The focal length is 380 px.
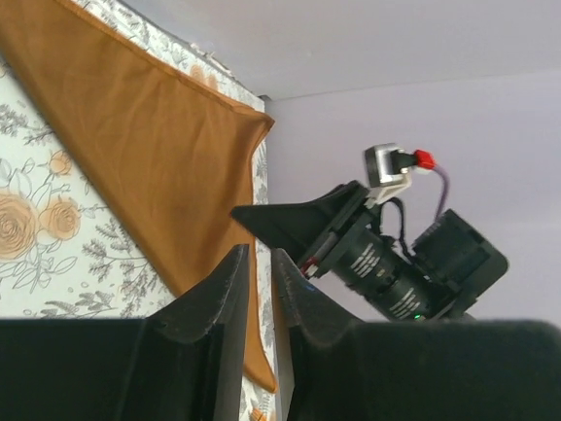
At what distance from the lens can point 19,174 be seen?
222 millimetres

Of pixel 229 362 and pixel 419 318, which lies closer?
pixel 229 362

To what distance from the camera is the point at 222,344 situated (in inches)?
2.56

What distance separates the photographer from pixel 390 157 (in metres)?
0.369

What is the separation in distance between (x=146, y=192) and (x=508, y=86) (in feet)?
1.969

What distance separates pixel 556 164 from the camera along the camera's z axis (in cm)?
61.6

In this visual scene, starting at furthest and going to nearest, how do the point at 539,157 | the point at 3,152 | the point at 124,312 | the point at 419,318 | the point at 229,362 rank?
the point at 539,157 → the point at 419,318 → the point at 124,312 → the point at 3,152 → the point at 229,362

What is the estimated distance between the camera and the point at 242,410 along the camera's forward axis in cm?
55.7

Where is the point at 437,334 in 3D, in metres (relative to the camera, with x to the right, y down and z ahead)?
(0.014, 0.011, 0.033)

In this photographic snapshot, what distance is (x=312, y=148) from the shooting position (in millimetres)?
721

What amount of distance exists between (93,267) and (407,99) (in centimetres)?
58.5

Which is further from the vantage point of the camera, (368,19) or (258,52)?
(258,52)

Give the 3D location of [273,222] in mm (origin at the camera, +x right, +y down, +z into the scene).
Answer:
(-7, 11, 357)

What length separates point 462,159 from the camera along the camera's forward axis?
65.3cm

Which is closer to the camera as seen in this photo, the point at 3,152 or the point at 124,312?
the point at 3,152

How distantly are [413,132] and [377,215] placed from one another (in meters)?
0.381

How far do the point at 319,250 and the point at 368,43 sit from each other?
300 mm

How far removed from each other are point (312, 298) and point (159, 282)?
30.0 centimetres

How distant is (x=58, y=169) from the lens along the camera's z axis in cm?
25.0

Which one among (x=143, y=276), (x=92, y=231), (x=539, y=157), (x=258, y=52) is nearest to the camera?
(x=92, y=231)

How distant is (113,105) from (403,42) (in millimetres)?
375

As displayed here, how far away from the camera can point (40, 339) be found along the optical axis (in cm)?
3.2

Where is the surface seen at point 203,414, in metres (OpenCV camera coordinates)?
(-0.012, 0.033, 0.061)
